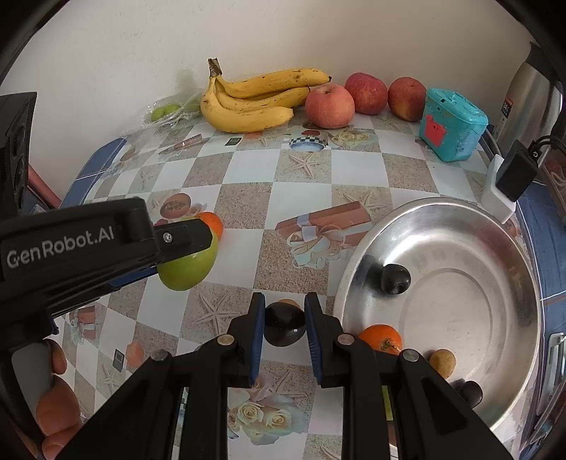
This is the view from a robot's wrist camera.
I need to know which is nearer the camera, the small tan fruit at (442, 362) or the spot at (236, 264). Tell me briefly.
The small tan fruit at (442, 362), I think.
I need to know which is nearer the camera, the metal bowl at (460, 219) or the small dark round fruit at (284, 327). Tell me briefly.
The small dark round fruit, I think.
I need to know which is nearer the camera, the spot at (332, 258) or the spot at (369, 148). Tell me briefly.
The spot at (332, 258), I think.
